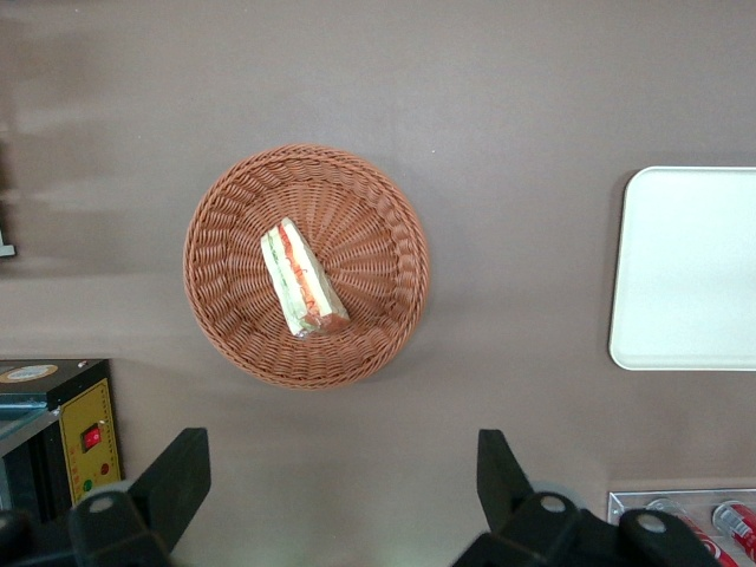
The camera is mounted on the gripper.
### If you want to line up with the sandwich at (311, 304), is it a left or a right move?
left

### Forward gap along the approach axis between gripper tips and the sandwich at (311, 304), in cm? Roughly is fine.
about 32 cm

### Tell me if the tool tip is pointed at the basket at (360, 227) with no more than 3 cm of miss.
no

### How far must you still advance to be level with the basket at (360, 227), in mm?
about 427 mm

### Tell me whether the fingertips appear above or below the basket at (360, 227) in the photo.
below

